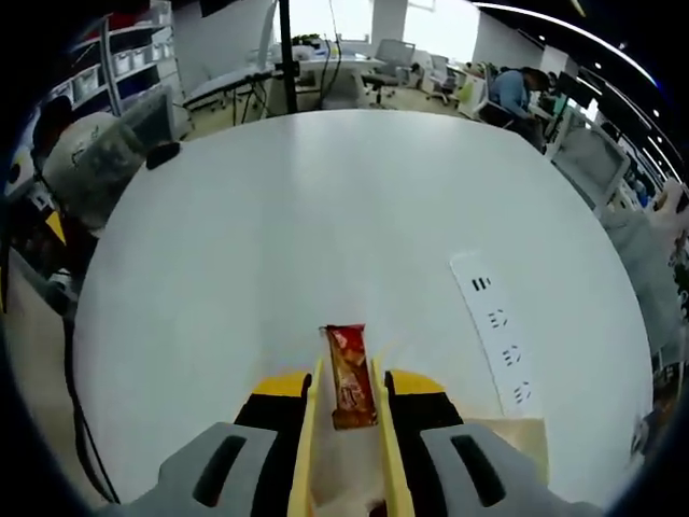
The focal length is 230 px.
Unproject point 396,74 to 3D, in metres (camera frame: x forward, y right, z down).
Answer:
(1.684, 0.492, -1.949)

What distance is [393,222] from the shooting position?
254 millimetres

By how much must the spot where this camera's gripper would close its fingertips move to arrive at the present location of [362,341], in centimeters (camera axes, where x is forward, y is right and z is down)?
(4.0, -0.1, 0.4)

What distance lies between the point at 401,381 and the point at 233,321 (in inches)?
6.28

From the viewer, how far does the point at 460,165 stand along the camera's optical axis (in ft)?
1.122

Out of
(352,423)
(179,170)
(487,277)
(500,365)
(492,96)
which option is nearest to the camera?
(352,423)

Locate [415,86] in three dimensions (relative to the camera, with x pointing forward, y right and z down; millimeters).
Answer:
(3285, 1294, -3481)

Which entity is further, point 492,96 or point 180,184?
point 492,96

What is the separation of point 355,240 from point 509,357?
0.202 meters

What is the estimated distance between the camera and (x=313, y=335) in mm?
182

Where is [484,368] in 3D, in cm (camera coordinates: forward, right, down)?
(16.6, 12.5, 9.5)

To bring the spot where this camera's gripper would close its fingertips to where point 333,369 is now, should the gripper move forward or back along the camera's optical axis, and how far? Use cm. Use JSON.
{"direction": "forward", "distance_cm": 3.1}

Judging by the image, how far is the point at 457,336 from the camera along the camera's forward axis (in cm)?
18.3

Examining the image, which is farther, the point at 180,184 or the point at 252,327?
the point at 180,184

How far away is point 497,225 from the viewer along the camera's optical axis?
0.265 m

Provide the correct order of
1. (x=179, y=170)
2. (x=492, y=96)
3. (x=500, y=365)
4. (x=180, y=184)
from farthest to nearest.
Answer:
(x=492, y=96)
(x=179, y=170)
(x=180, y=184)
(x=500, y=365)

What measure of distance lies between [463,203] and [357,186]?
15.0 centimetres

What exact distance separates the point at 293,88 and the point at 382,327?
80.0 cm

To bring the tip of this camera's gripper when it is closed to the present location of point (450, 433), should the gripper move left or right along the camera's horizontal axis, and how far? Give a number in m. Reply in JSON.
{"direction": "right", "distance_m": 0.020}

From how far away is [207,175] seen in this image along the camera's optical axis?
1.006 ft

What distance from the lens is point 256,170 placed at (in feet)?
1.003

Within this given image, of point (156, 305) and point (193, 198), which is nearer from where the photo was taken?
point (156, 305)

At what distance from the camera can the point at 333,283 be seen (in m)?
0.209

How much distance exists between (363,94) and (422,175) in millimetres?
2067

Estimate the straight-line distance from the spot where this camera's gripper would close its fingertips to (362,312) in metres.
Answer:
0.069

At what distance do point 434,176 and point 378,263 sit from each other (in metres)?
0.191

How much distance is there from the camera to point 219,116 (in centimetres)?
246.2
